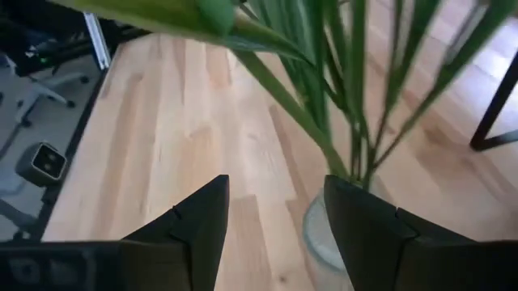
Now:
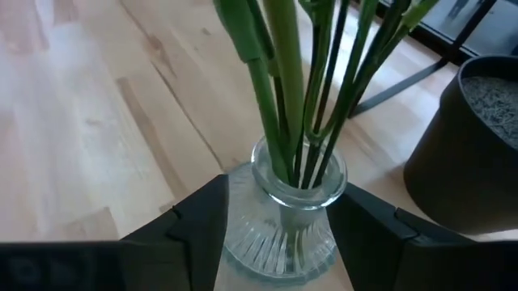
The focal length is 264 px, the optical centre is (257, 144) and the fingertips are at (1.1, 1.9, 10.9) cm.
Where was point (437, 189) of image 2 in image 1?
out of view
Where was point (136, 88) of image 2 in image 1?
[282, 113]
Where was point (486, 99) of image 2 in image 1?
out of view
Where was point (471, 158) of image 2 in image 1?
out of view
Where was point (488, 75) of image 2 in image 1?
out of view
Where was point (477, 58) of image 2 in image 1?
out of view
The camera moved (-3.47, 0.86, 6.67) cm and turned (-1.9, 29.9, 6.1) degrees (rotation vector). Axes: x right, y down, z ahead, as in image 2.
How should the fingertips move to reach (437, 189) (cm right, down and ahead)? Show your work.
Match in image 1: out of view, so can't triangulate
Depth ≈ 19.9 cm
Right of the camera ≈ 13.8 cm
Down from the camera ≈ 3.5 cm
From the fingertips = (right, down, depth) - fingertips = (13.8, 3.5, 19.9) - (1.1, 1.9, 10.9) = (12.7, 1.6, 9.0) cm
Is that point where the fingertips would close? no
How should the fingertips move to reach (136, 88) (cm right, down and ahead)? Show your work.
Match in image 1: (282, 113)
Lens distortion: small
With the camera's turn undone = (282, 113) rotated by (1.9, -29.9, -6.1) degrees = (132, 106)
Disparity in y = 106 - 88 = 18 px
Pixels from centre = 106 - 144 = -38 px
Depth = (focal length × move down - pixels from centre × move ahead) / disparity = (264 × 0.86 - (-38) × 6.67) / 18 = (227.04 - (-253.46)) / 18 = 480.5 / 18 = 26.7 cm
Right of the camera = (x - centre x) × depth / focal length = (136 - 257) × 26.7 / 264 = -12.2 cm
Down from the camera = (y - centre y) × depth / focal length = (88 - 144) × 26.7 / 264 = -5.7 cm
From the fingertips = (right, down, depth) - fingertips = (-12.2, -5.7, 26.7) - (1.1, 1.9, 10.9) = (-13.3, -7.6, 15.8) cm
Is that point where the fingertips would close? no
